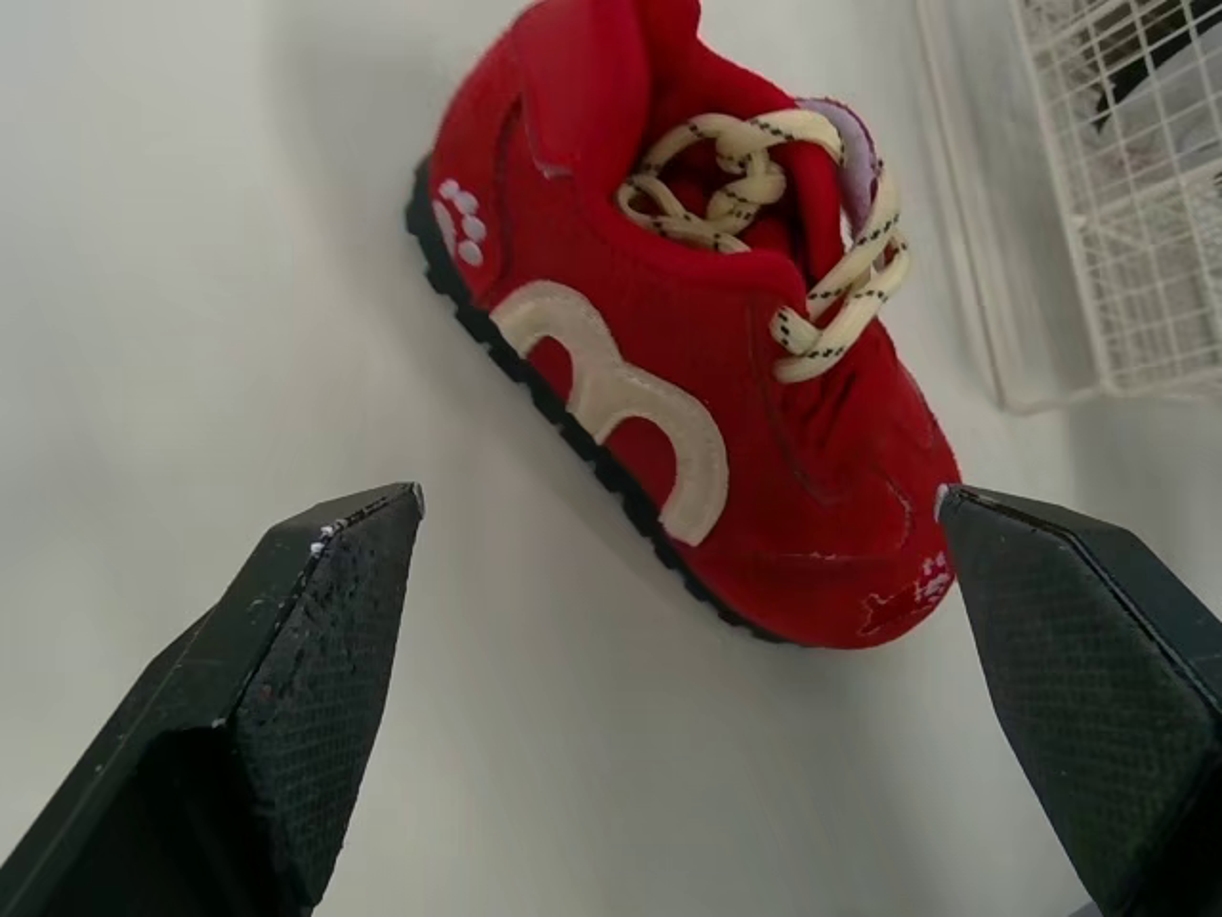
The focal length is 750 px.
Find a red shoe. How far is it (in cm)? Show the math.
Position in the image: (753, 415)
Endpoints: (572, 444), (887, 178)
Apparent size = √((887 - 572)² + (444 - 178)²) = 412 px
Physical size ≈ 8.6 cm
Depth = focal length × physical size / apparent size = 750 × 8.6 / 412 = 15.7 cm
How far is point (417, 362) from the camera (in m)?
0.16
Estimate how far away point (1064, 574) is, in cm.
7.4
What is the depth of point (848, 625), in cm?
17.4
